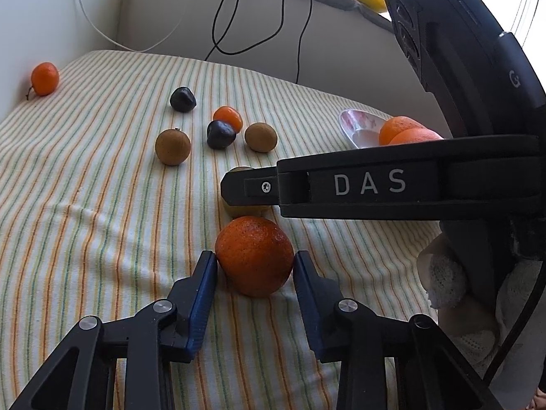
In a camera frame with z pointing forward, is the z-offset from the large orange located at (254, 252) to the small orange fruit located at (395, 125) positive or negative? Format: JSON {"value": "positive"}
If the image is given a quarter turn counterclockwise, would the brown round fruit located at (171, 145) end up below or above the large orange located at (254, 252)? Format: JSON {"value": "below"}
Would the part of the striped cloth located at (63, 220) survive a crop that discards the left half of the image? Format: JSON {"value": "no"}
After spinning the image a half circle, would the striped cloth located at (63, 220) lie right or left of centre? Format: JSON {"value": "right"}
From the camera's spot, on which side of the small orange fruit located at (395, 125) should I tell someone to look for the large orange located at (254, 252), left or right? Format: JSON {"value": "left"}
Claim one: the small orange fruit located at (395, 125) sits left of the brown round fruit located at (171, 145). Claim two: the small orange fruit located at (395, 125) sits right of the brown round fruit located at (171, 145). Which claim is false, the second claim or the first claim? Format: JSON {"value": "the first claim"}
